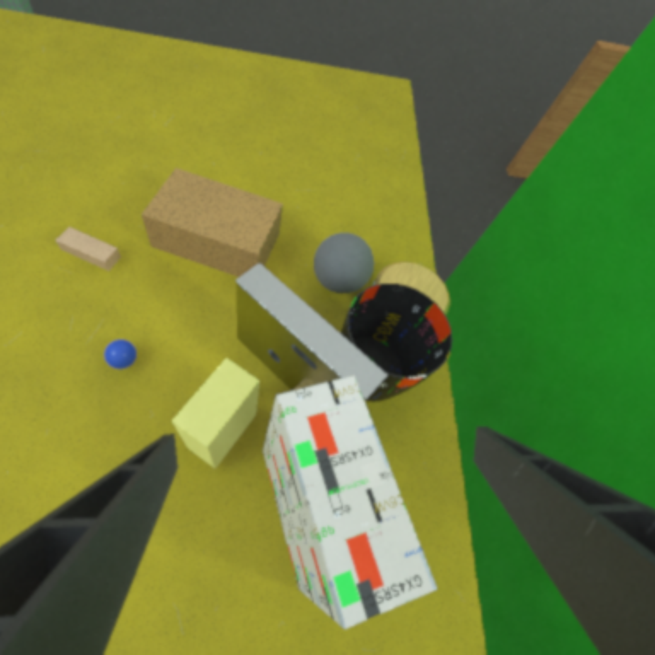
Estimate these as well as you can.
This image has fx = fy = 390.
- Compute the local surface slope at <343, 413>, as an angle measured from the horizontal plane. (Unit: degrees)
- About 0°
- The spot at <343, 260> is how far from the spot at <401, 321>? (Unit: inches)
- About 3.4 in
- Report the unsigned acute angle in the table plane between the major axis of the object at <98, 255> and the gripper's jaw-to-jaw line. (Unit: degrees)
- About 25°
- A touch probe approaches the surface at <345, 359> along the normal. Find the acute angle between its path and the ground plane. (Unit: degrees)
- About 90°
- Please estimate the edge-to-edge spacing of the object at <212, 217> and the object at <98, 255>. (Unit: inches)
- About 1.4 in
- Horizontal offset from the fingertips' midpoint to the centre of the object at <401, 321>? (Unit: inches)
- About 6.4 in
